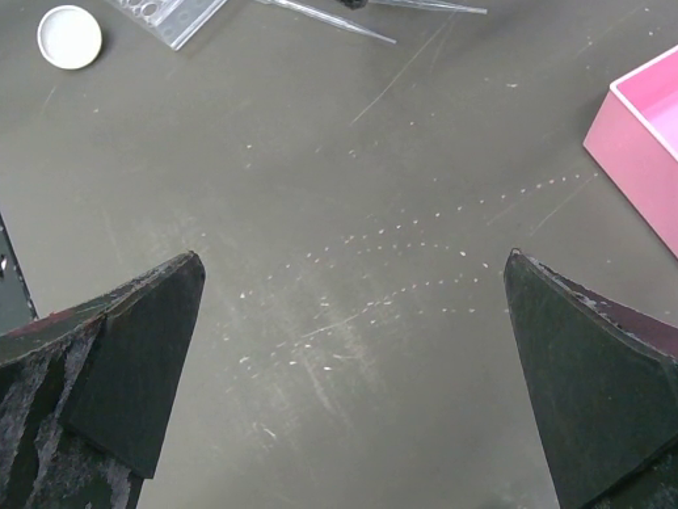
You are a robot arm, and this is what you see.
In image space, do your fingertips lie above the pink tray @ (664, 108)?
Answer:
Nope.
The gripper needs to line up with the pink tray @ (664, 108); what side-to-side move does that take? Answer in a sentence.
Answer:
Lining my fingers up with the pink tray @ (664, 108) takes a sideways move of 204 mm right.
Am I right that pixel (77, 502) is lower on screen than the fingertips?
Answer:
Yep.
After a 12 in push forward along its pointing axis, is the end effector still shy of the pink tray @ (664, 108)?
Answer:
Nope.
